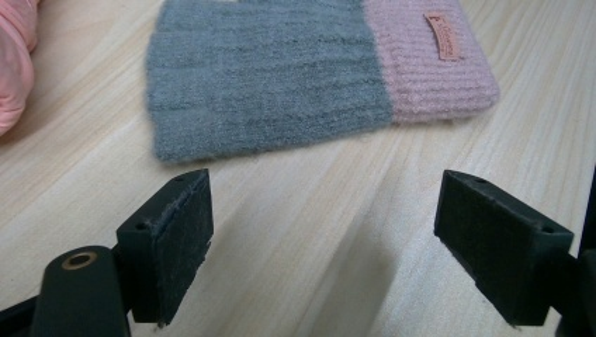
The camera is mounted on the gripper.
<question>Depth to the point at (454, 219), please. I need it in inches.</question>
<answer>3.4 in</answer>
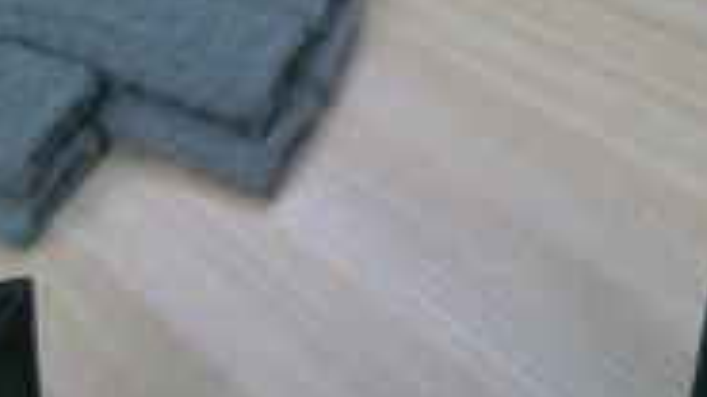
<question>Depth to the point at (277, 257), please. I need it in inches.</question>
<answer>5.9 in</answer>
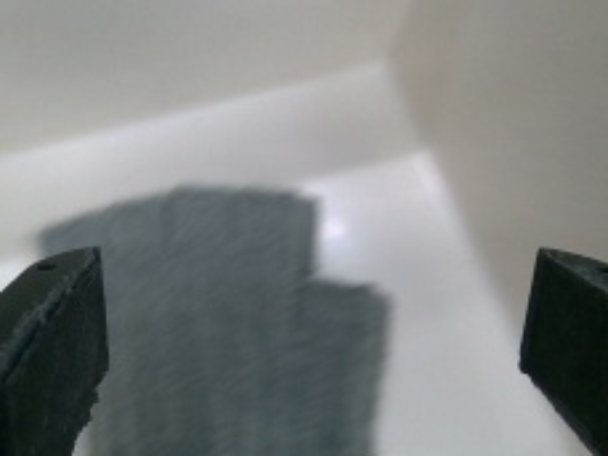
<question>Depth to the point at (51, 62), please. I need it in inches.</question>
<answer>8.5 in</answer>
